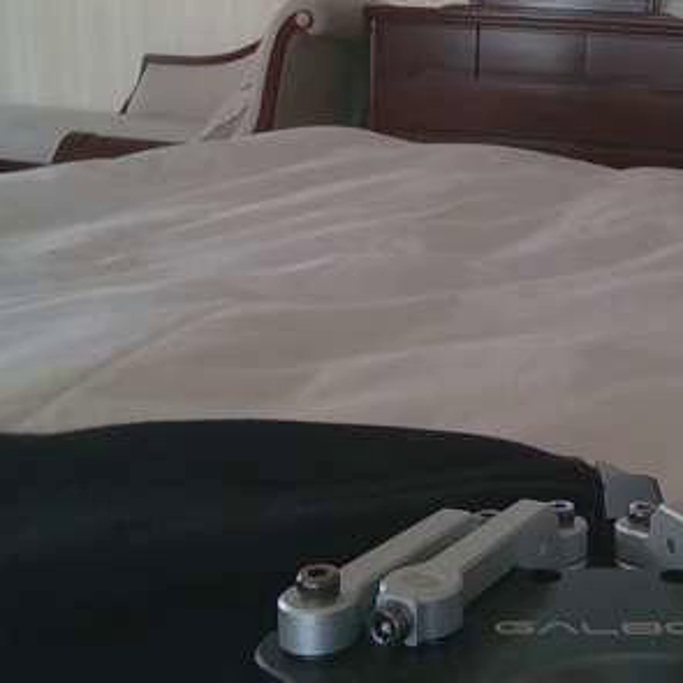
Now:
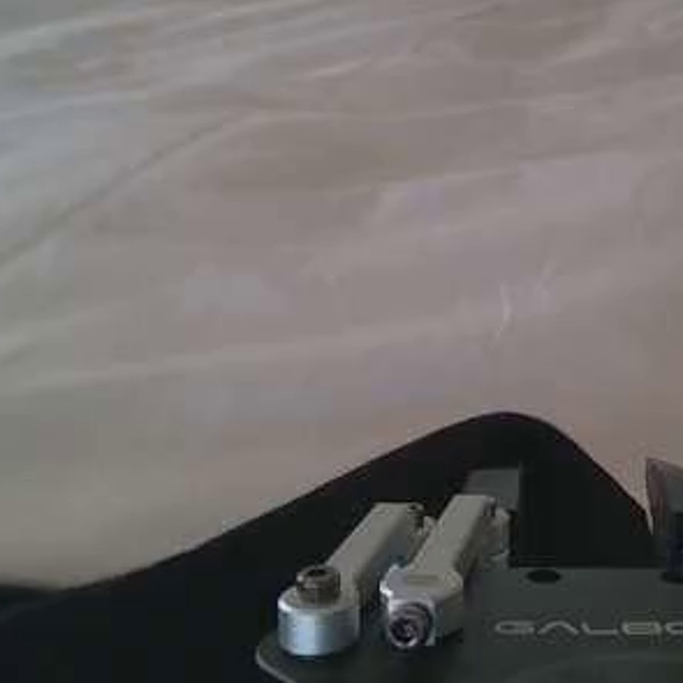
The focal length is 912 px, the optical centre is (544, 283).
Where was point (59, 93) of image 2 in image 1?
[80, 285]
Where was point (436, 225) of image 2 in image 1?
[354, 396]
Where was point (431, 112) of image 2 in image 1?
[380, 302]
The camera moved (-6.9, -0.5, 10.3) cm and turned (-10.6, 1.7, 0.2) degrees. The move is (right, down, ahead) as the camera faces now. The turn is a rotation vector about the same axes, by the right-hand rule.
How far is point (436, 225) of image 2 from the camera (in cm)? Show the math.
Match in image 1: (354, 396)
Lens distortion: small
With the camera's turn undone = (354, 396) rotated by (10.6, -1.7, -0.2) degrees = (327, 228)
Parallax in x = 327 - 436 = -109 px
Pixels from centre = 327 - 544 = -217 px
Depth = (focal length · move right - pixels from centre · move ahead) / parallax = (912 · (-6.9) - (-217) · 10.3) / (-109) = (-6292.8 - (-2235.1)) / (-109) = -4057.7 / (-109) = 37.2 cm
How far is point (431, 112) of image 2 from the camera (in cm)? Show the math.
Match in image 1: (380, 302)
Lens distortion: small
With the camera's turn undone = (380, 302) rotated by (10.6, -1.7, -0.2) degrees = (349, 132)
Parallax in x = 349 - 431 = -82 px
Pixels from centre = 349 - 544 = -195 px
Depth = (focal length · move right - pixels from centre · move ahead) / parallax = (912 · (-6.9) - (-195) · 10.3) / (-82) = (-6292.8 - (-2008.5)) / (-82) = -4284.3 / (-82) = 52.2 cm
